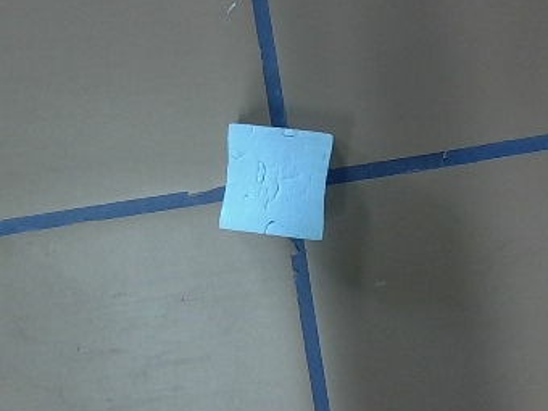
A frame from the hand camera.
How far back from the lens is point [426, 374]? -> 486 millimeters
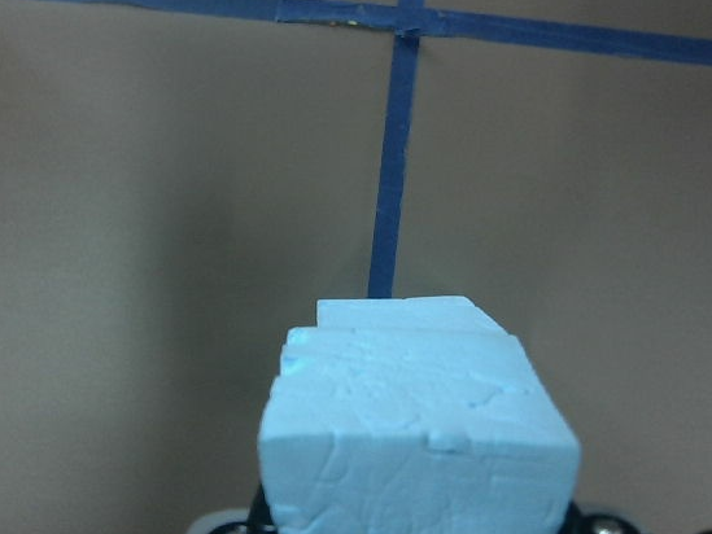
How far back from the lens is point [336, 180]? -> 237 millimeters
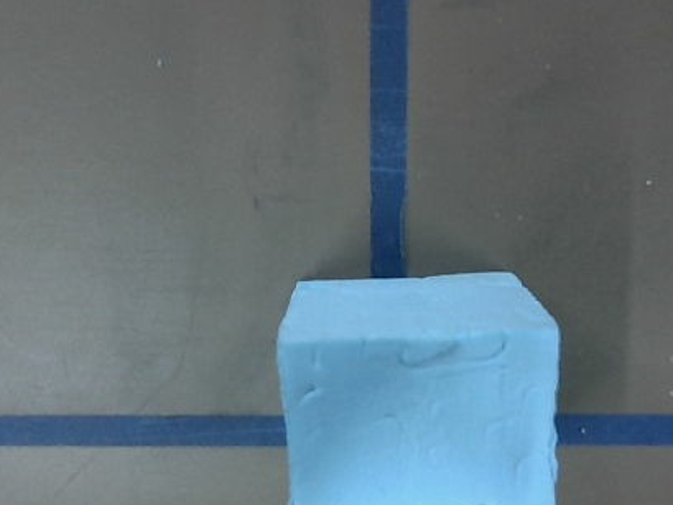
How far back from the lens is point [28, 124]? -> 210 millimeters
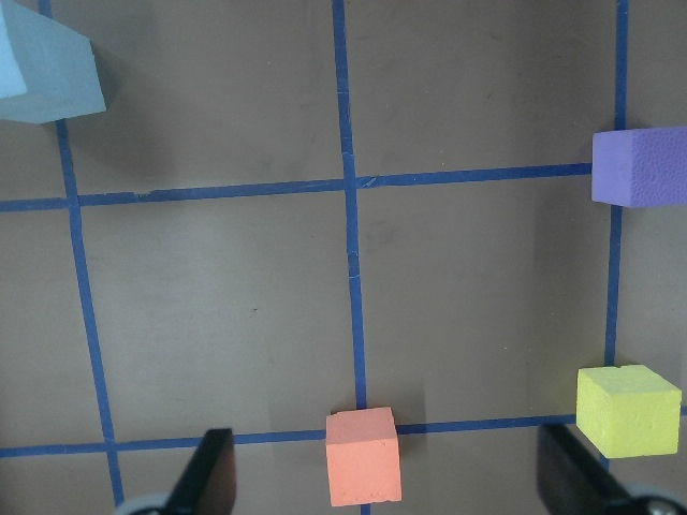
How far back from the lens is point [247, 332]? -> 462 millimeters
